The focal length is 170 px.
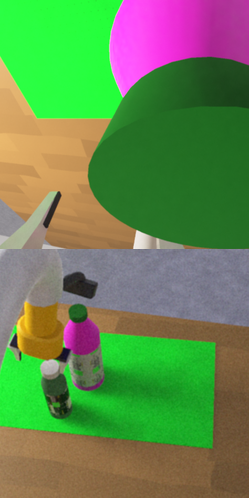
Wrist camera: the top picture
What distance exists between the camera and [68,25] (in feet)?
0.652

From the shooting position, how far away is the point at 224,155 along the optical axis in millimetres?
15

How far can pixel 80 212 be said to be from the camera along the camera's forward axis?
1.742 feet

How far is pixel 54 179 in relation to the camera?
0.439 metres

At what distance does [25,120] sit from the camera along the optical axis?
324 mm

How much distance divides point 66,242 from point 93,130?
0.736 metres

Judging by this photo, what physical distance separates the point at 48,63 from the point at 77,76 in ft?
0.137

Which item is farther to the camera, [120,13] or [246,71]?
[120,13]

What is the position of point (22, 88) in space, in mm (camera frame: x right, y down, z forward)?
(-156, -56, 276)

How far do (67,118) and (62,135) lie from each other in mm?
50

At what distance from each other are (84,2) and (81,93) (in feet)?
0.367

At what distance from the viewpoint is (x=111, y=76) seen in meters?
0.224

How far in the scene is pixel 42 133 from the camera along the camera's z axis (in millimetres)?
337

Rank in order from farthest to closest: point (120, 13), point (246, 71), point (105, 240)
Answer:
1. point (105, 240)
2. point (120, 13)
3. point (246, 71)

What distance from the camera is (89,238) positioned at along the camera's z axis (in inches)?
26.68

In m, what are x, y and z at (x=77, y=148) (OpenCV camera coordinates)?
(-0.091, 0.047, 0.339)

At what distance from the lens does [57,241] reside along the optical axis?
80.3 centimetres

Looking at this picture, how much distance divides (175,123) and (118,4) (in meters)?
0.200

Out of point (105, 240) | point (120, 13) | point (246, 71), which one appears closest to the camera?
point (246, 71)

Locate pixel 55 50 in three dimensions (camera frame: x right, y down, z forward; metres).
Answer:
(-0.087, -0.094, 0.222)

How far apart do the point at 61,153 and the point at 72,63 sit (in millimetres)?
204

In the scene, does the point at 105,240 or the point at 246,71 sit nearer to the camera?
the point at 246,71
